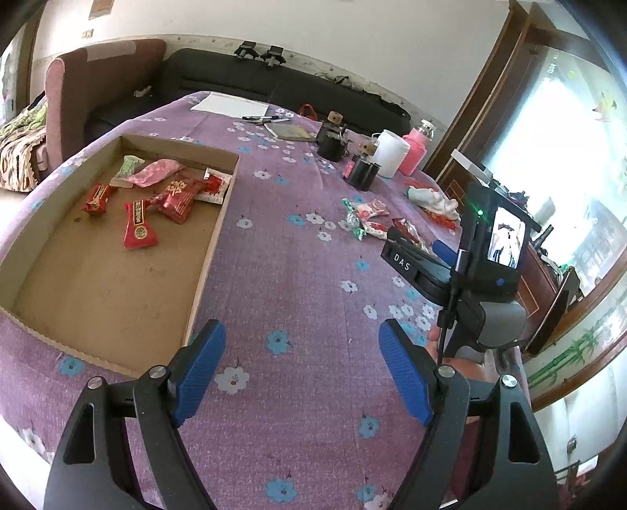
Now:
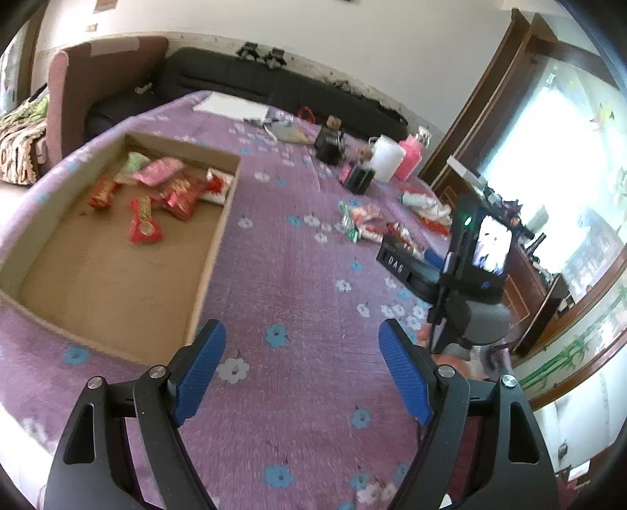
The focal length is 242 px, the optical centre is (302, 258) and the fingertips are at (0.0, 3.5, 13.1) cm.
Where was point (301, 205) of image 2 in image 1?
[304, 203]
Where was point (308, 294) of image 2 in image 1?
[311, 298]
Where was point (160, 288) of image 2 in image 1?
[156, 295]
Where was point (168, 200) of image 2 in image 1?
[164, 202]
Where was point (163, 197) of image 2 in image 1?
[159, 199]
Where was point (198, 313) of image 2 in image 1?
[195, 321]
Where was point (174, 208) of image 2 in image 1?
[170, 210]
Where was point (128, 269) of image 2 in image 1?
[122, 276]
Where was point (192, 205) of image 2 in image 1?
[189, 206]
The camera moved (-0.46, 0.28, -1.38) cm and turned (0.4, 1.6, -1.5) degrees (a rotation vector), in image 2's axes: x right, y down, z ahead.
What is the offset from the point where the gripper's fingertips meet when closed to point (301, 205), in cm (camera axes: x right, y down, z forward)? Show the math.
Match in image 1: (304, 203)
Lens distortion: small
Corrected for the turn = (304, 203) rotated by (-0.4, -1.6, 1.5) degrees = (299, 205)
Shift in x = 299 - 301 = -2 px, too small to triangulate
Depth by eye ≈ 36.0 cm
Right of the camera = (x - centre x) * depth / focal length = (301 - 302) * 36.0 / 242 = -0.1 cm
Down from the camera = (y - centre y) * depth / focal length = (205 - 258) * 36.0 / 242 = -7.9 cm
Offset = (right, down, depth) - fingertips = (-0.1, -7.9, 36.0) - (0.0, 3.5, 13.1) = (-0.1, -11.4, 22.9) cm
If I closed now, would that point be between the fingertips? no
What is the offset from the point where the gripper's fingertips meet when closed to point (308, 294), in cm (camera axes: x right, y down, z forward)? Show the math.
Match in image 1: (311, 298)
Lens distortion: small
Corrected for the turn = (311, 298) rotated by (-0.4, -1.6, 1.5) degrees = (303, 300)
Shift in y = 300 - 294 = 6 px, too small to triangulate
Depth by eye ≈ 25.4 cm
Right of the camera = (x - centre x) * depth / focal length = (308 - 302) * 25.4 / 242 = 0.6 cm
Down from the camera = (y - centre y) * depth / focal length = (294 - 258) * 25.4 / 242 = 3.8 cm
Offset = (right, down, depth) - fingertips = (0.6, 3.8, 25.4) - (0.0, 3.5, 13.1) = (0.6, 0.3, 12.3) cm
If I closed now, would that point be between the fingertips? no
